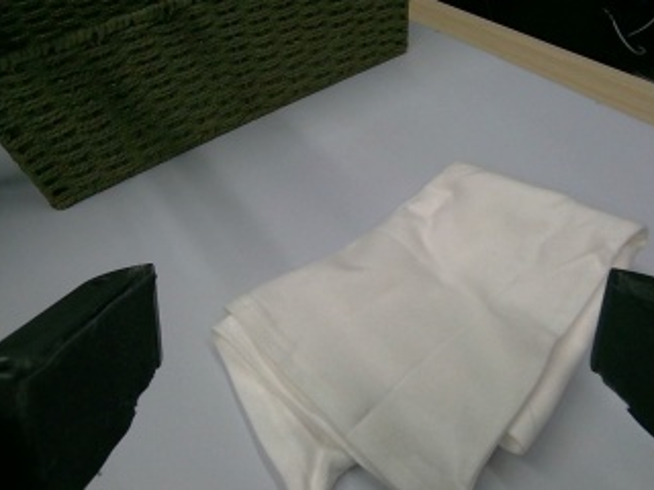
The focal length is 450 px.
Query: Give the depth of the spot at pixel <395, 101> relative to the camera. (in meters) Tell me briefly.
Result: That's 0.419 m.
Query: Estimate the distance from the camera to the spot at pixel <530, 127>. (in meters) Tell me briefly.
Result: The camera is 0.373 m from the spot at pixel <530, 127>.
Query: Tell me the distance from the viewpoint to the spot at pixel <546, 276>. (in meters) Tell me briefly.
Result: Its depth is about 0.237 m.
Query: How much is the distance from the spot at pixel <78, 129> to the spot at pixel <80, 25> (meters)? Tell me briefly.
Result: Just about 0.251 m.
Query: Measure the straight-line distance from the spot at pixel <395, 101> to the spot at pixel <469, 319>. (in meters) Tell me briefly.
Result: About 0.252 m, straight-line.
